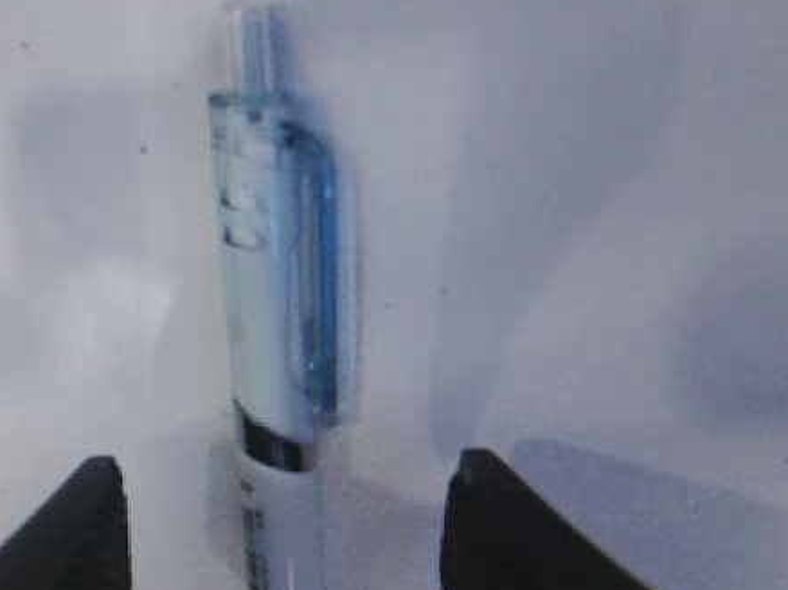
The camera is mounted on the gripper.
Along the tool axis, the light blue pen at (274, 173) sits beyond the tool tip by 0.8cm.
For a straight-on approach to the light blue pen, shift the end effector 0.0cm to the left and 4.1cm up.
